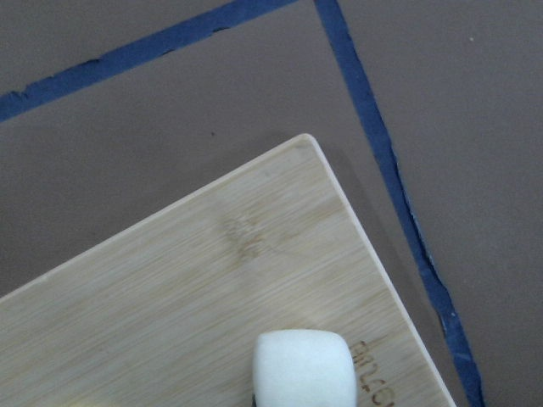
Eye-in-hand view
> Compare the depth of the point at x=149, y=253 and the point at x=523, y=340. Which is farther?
The point at x=523, y=340
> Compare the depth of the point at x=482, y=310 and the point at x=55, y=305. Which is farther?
The point at x=482, y=310
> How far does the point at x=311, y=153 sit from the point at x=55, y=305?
11.8 centimetres
